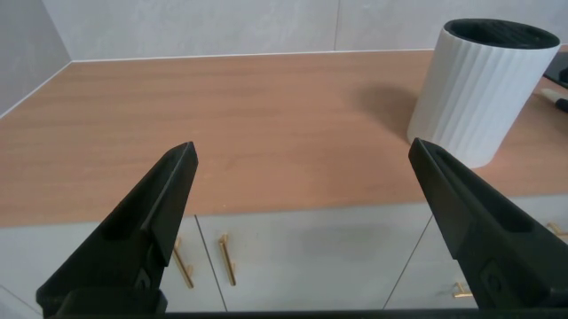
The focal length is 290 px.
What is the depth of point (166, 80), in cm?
73.9
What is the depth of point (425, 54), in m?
0.890
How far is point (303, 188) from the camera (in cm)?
44.7
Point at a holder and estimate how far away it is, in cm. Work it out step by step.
Location: (485, 89)
Opposite edges: (430, 64), (522, 105)
Size in pixels = √((522 − 430)² + (105 − 64)²) = 101 px
Actual size ≈ 14.1 cm
Depth = focal length × actual size / size in pixels = 290 × 14.1 / 101 = 40.5 cm
